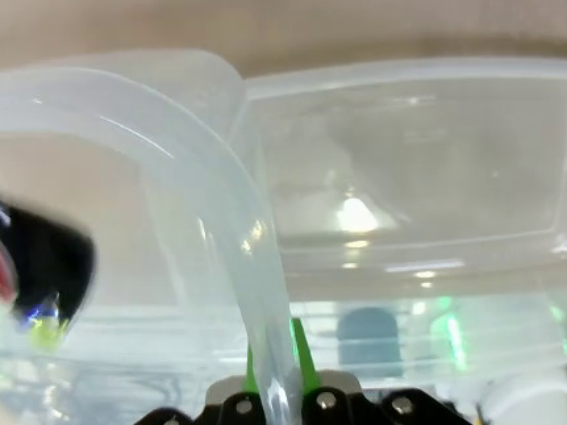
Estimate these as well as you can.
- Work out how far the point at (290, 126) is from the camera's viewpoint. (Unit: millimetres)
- 324 millimetres
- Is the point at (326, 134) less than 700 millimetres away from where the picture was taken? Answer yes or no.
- yes
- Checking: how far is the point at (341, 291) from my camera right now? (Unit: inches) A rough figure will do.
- 15 inches
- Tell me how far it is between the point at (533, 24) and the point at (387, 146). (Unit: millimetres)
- 137 millimetres
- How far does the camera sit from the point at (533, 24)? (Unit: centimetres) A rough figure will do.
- 27 centimetres
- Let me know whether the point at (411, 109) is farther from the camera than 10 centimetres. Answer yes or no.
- yes
